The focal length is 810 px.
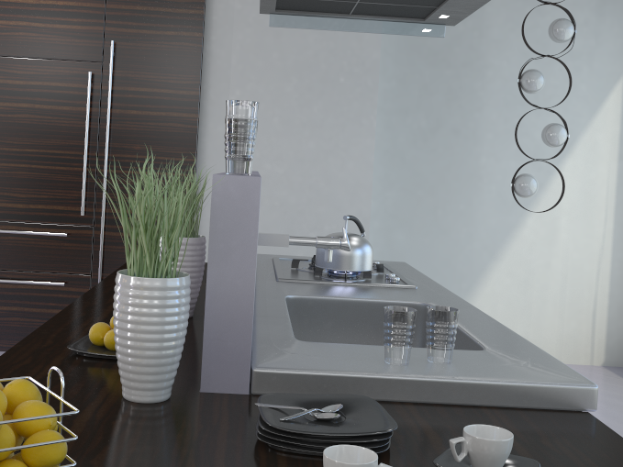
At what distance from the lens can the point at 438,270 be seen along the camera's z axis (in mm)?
6041

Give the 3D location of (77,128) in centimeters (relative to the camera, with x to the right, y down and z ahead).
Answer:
(-143, -64, 487)

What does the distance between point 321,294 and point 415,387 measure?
106 centimetres

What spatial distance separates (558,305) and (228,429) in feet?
16.6

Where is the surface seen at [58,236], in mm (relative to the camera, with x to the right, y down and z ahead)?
(-1547, 17, 4918)

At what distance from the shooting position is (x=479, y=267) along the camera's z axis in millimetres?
6062

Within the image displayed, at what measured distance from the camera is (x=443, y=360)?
1.83 meters

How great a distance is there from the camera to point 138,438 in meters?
1.38

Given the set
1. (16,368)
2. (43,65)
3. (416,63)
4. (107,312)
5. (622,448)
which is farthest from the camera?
(416,63)

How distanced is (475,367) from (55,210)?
3.66 meters

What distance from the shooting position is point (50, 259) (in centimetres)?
493

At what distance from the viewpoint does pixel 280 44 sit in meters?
4.98

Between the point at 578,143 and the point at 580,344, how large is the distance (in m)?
1.48

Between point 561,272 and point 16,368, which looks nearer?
point 16,368

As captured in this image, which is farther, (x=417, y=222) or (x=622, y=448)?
(x=417, y=222)

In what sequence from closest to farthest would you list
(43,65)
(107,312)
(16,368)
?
(16,368) → (107,312) → (43,65)

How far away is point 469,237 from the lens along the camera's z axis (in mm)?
6038

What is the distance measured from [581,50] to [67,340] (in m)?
4.98

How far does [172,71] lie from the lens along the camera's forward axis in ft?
16.0

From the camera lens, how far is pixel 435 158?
5.97 metres

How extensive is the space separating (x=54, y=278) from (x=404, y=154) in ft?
8.56

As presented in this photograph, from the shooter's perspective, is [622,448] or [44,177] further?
[44,177]

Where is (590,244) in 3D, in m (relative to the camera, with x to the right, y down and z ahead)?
(2.05, 0.08, 6.11)
